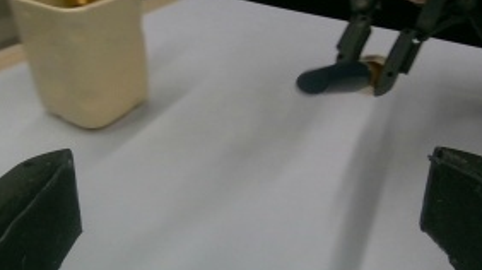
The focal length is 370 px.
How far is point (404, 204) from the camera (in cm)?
26.7
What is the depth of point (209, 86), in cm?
39.8
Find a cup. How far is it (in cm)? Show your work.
Pixel: (82, 41)
Edge pixels: (28, 58), (144, 47)
Size in the image = √((144 − 28)² + (58 − 47)²) = 117 px
Actual size ≈ 9.4 cm
Distance = focal length × actual size / size in the image = 370 × 9.4 / 117 = 29.7 cm
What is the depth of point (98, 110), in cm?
31.1
